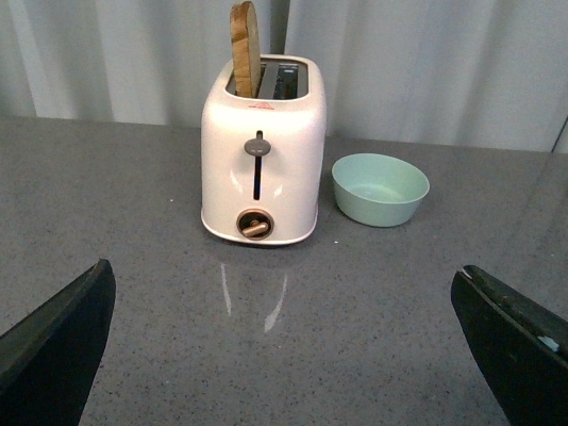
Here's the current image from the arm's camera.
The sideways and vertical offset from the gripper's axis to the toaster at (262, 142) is 0.4 inches right and 3.4 inches down.
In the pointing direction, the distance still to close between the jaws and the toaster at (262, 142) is 10.7 inches.
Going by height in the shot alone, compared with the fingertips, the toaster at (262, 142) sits higher.
